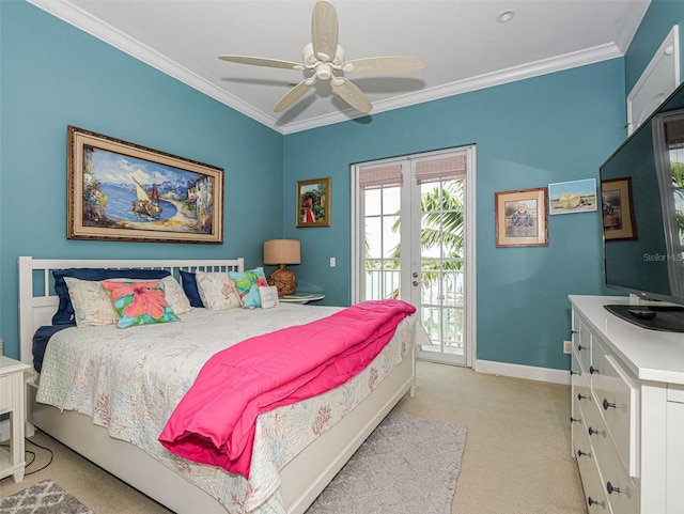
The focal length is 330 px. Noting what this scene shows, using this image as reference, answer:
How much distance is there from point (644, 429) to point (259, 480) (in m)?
1.05

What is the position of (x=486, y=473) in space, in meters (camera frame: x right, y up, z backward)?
(0.77, -1.16, -1.78)

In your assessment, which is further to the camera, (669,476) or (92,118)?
(92,118)

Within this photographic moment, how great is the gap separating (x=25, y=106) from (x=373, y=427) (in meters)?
3.04

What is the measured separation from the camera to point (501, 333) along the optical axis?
3297 millimetres

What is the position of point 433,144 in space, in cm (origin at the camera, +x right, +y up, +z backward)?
(100, 122, -364)

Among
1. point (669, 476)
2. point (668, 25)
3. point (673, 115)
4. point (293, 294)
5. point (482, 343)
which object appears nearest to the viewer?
point (669, 476)

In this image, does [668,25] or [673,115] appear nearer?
[673,115]

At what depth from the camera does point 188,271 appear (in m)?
3.16

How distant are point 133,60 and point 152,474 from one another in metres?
3.06

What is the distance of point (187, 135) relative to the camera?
3.27 m

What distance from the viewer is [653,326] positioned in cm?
120

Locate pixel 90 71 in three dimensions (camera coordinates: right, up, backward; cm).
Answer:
(-189, 140, -251)

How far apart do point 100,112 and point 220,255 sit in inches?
63.6

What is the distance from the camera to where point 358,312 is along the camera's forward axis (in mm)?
2209

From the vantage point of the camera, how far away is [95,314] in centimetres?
207

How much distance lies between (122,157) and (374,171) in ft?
8.41

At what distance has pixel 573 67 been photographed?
9.86 feet

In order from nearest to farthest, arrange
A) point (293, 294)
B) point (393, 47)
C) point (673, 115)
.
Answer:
point (673, 115), point (393, 47), point (293, 294)

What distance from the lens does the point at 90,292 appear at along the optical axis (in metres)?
2.12

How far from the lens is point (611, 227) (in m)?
1.76

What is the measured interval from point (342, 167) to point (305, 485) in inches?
137

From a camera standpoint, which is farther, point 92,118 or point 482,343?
point 482,343
